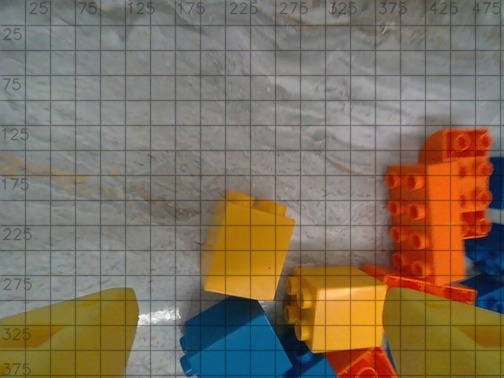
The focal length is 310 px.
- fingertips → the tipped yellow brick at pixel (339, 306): 6.8 cm
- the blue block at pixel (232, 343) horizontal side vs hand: left
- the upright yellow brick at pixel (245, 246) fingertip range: 4.1 cm
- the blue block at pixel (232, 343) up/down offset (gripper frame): down 4.7 cm
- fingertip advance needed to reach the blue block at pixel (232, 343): 2.3 cm
